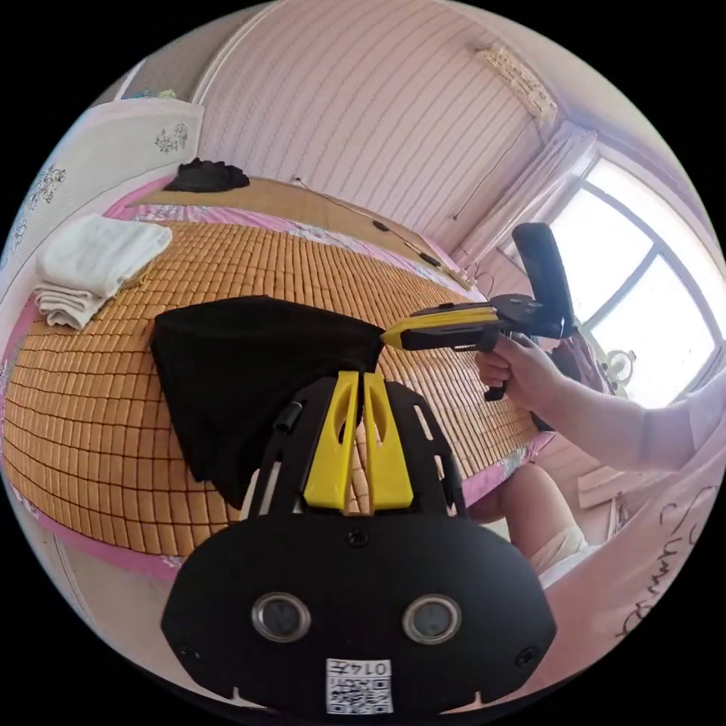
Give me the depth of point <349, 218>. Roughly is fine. Point <349, 218> sits about 1.3 m away.
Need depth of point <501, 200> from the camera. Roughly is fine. It's roughly 1.6 m from the lens.
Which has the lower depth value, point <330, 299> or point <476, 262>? Point <330, 299> is in front.
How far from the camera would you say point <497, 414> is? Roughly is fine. 0.7 m.
